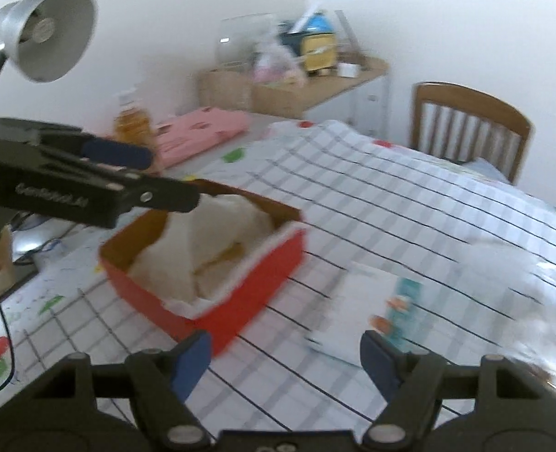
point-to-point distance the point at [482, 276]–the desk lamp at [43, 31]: 26 in
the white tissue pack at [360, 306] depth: 13 in
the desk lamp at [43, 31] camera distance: 13 in
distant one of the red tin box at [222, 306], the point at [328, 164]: the point at [328, 164]
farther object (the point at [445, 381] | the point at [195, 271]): the point at [195, 271]
